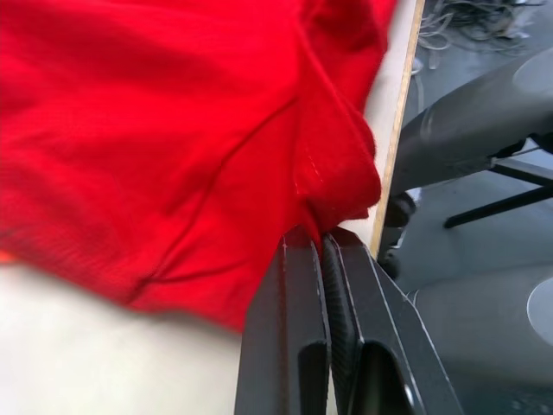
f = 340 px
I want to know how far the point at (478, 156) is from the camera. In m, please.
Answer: 0.38 m
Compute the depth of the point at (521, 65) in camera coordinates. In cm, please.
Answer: 32 cm
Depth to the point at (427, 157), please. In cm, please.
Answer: 42 cm
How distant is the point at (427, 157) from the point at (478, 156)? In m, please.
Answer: 0.06 m
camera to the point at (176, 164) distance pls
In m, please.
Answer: 0.14 m
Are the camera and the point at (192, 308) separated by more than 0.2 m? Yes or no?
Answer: No
